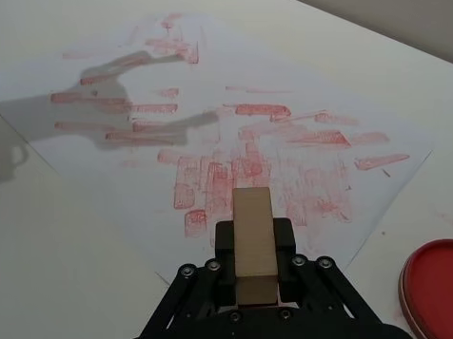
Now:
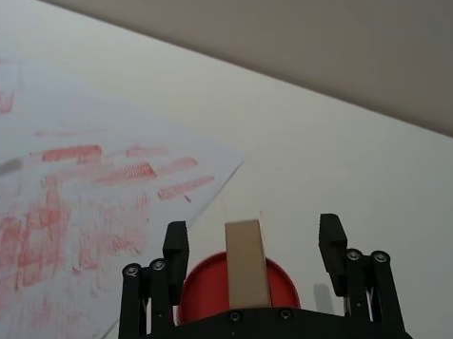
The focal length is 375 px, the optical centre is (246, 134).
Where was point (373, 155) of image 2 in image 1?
out of view
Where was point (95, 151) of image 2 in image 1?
[284, 112]
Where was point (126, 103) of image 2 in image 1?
[305, 69]
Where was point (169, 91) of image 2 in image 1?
[347, 63]
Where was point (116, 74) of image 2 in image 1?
[290, 40]
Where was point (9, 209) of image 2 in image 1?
[214, 154]
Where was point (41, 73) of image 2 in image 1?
[220, 31]
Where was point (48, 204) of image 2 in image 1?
[248, 156]
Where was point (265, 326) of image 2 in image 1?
on the gripper
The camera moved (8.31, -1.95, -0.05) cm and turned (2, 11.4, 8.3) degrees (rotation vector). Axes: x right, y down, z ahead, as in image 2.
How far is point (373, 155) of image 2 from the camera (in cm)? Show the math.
In image 1: out of view, so can't triangulate
Depth by eye: about 30.3 cm
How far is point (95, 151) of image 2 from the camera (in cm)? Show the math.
In image 1: (284, 112)
Lens distortion: small
With the camera's turn undone = (284, 112) rotated by (-2, -11.4, -8.3) degrees = (207, 125)
Shift in x = 207 - 95 = 112 px
Pixels from centre = 207 - 246 = -39 px
Depth = (focal length * move right - pixels from centre * move ahead) / shift = (375 * 8.31 - (-39) * (-0.05)) / 112 = (3116.25 - 1.95) / 112 = 3114.3 / 112 = 27.8 cm
